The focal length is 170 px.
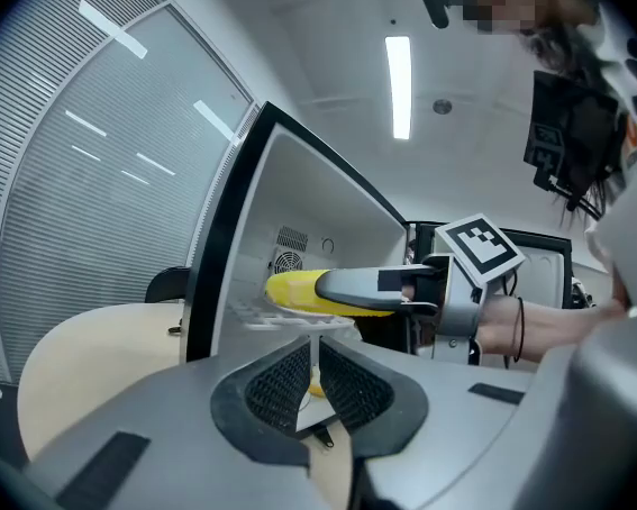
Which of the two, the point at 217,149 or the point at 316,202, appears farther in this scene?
the point at 217,149

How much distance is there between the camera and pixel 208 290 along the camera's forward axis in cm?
12.8

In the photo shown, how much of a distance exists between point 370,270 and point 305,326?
0.157 meters

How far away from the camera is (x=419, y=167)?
2436mm

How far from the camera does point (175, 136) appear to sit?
0.689 m

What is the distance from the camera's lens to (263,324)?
8.23 inches

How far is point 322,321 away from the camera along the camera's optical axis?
11.26 inches

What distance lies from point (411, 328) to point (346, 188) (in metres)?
0.219

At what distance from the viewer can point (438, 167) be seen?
2.293 m

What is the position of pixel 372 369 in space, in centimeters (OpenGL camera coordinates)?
(2.4, -5.0, -6.6)

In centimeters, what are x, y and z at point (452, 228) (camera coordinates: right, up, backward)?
(12.2, 2.3, -13.2)

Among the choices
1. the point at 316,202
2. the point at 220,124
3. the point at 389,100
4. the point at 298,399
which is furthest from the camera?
the point at 389,100

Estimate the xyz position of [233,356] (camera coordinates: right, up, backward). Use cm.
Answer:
(-4.3, -5.2, -7.3)

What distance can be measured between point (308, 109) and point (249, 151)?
8.604 feet

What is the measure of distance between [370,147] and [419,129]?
0.876 metres

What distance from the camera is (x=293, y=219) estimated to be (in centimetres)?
41.2

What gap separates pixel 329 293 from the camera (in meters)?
0.148

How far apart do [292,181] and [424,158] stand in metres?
3.192

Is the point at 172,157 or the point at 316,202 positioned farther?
the point at 172,157

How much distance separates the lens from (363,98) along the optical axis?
172.5 centimetres

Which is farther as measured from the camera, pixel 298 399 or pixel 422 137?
pixel 422 137

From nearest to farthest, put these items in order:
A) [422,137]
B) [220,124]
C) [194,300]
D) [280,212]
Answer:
[194,300] → [280,212] → [220,124] → [422,137]

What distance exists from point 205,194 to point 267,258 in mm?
995
